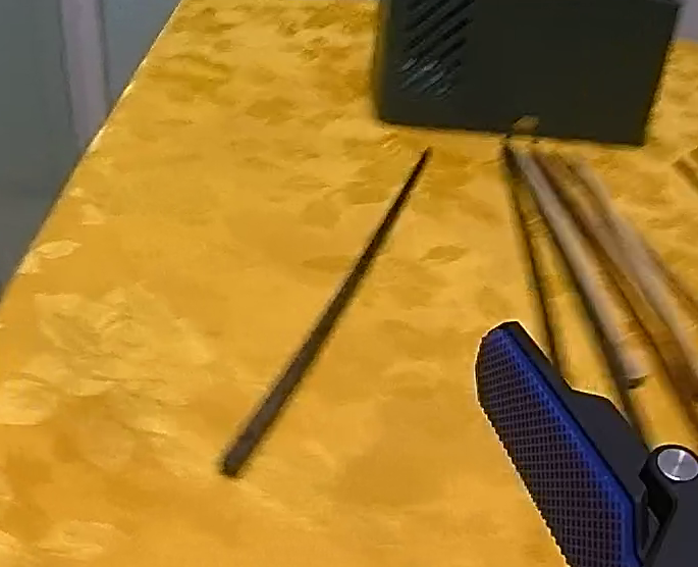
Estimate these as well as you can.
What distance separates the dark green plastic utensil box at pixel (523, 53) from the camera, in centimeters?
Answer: About 37.8 cm from the camera.
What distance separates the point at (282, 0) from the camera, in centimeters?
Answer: About 60.9 cm from the camera.
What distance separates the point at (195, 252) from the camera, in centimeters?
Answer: About 29.0 cm from the camera.
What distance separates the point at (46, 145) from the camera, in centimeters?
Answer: About 110.3 cm from the camera.
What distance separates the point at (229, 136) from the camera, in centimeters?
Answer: About 37.8 cm from the camera.
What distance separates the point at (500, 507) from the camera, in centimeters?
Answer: About 20.8 cm from the camera.
